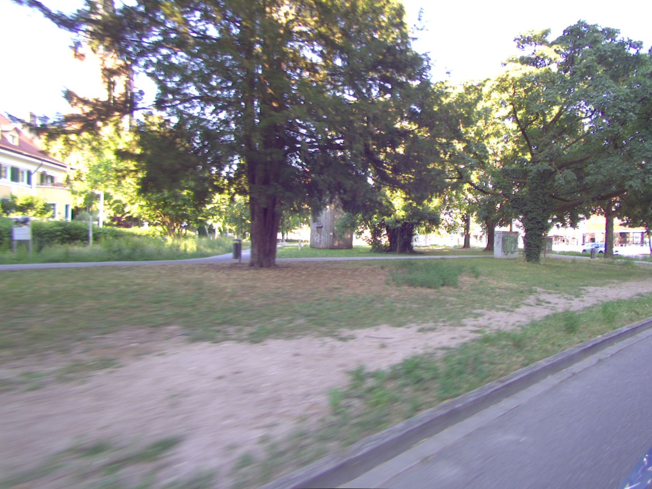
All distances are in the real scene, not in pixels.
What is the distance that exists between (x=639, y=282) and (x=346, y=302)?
11.8 m

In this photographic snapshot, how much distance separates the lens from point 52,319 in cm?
587

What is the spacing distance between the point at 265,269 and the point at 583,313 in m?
8.28

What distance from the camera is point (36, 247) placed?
58.4ft

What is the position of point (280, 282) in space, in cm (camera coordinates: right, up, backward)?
(-106, -86, -948)

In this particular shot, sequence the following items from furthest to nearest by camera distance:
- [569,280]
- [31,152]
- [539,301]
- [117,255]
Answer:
[31,152] > [117,255] > [569,280] > [539,301]

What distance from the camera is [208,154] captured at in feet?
31.0

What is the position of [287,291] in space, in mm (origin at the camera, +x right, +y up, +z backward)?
(-812, -941, -8563)

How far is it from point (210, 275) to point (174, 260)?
6.80 metres

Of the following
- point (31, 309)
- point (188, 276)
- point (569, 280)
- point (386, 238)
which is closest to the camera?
point (31, 309)

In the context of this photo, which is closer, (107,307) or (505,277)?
(107,307)

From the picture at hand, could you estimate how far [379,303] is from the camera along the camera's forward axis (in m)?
7.84

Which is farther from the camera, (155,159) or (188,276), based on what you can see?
(188,276)

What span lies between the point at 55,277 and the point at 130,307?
4789 millimetres

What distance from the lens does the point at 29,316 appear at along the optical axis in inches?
235

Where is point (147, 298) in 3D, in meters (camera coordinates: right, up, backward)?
(-3.17, -0.93, -7.35)

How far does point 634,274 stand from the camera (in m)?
16.3

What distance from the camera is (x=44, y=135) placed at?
9474 millimetres

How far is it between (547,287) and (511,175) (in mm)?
14024

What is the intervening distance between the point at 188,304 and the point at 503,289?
7.51 metres

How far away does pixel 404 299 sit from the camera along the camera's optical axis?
8.47 m

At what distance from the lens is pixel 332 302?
766 centimetres
